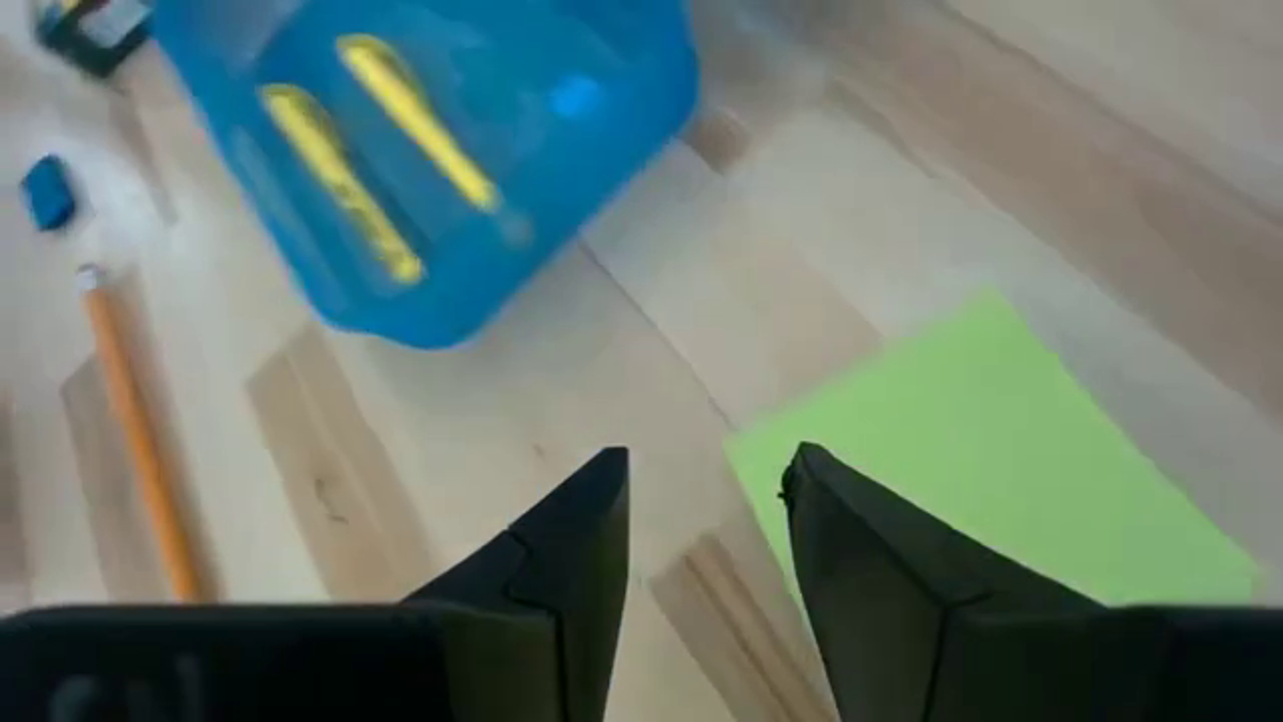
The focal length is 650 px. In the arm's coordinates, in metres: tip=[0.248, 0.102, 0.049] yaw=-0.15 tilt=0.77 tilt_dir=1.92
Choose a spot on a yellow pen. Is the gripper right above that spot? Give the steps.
Yellow pen: pixel (371, 61)
Where the gripper would land: (791, 498)
Offset right in the image ~ -0.140 m
Offset up in the image ~ 0.161 m
Image right, in the arm's axes = (cos(yaw), sin(yaw)) = (cos(-0.15), sin(-0.15)) = (0.989, -0.149)
Image up, in the arm's axes = (-sin(yaw), cos(yaw)) = (0.149, 0.989)
Move = offset right * image right + offset up * image up = -0.140 * (0.989, -0.149) + 0.161 * (0.149, 0.989) = (-0.114, 0.180) m
New position = tip + move = (0.248, 0.102) + (-0.114, 0.180) = (0.134, 0.282) m
Distance to move = sqrt((-0.114)**2 + 0.180**2) = 0.213 m
Lined up (within 0.02 m)? 0.213 >= 0.02, so no
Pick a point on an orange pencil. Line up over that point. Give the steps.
Orange pencil: pixel (123, 388)
Where the gripper would land: (791, 498)
Offset right in the image ~ -0.276 m
Offset up in the image ~ 0.052 m
Image right, in the arm's axes = (cos(yaw), sin(yaw)) = (cos(-0.15), sin(-0.15)) = (0.989, -0.149)
Image up, in the arm's axes = (-sin(yaw), cos(yaw)) = (0.149, 0.989)
Move = offset right * image right + offset up * image up = -0.276 * (0.989, -0.149) + 0.052 * (0.149, 0.989) = (-0.265, 0.093) m
New position = tip + move = (0.248, 0.102) + (-0.265, 0.093) = (-0.017, 0.195) m
Distance to move = sqrt((-0.265)**2 + 0.093**2) = 0.281 m
Lined up before the move (within 0.02 m)? 0.281 >= 0.02, so no
